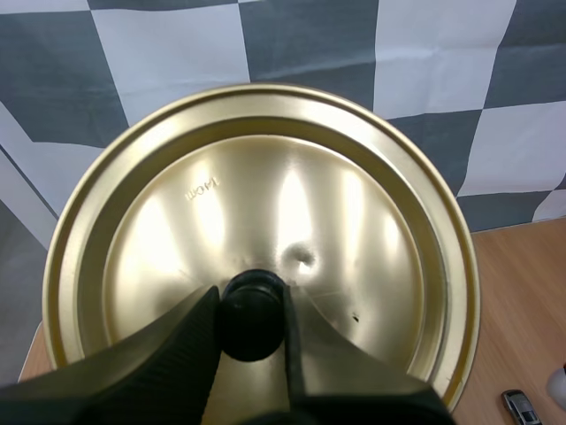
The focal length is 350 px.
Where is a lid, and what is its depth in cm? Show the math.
Location: (286, 181)
Endpoints: (62, 214), (474, 257)
Apparent span = √((474 − 62)² + (257 − 214)²) = 414 px
Actual span ≈ 17.3 cm
Depth = focal length × actual span / apparent span = 350 × 17.3 / 414 = 14.6 cm
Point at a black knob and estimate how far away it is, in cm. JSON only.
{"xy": [250, 322], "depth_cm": 11.8}
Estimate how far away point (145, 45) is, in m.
0.37
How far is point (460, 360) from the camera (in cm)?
13.9
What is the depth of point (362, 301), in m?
0.15
